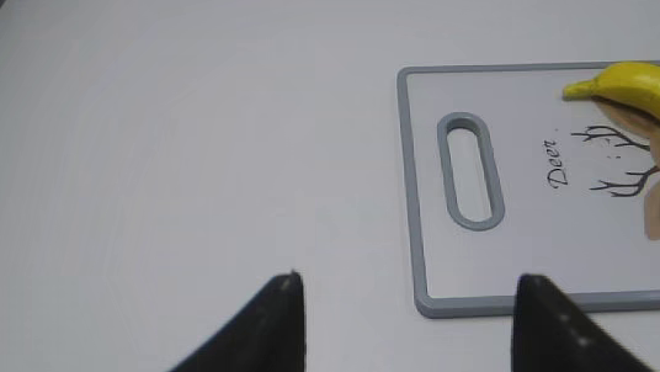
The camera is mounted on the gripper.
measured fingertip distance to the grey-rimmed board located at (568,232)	32 centimeters
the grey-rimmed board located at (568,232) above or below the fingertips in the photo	above
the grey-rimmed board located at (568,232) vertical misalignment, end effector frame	12 centimeters down
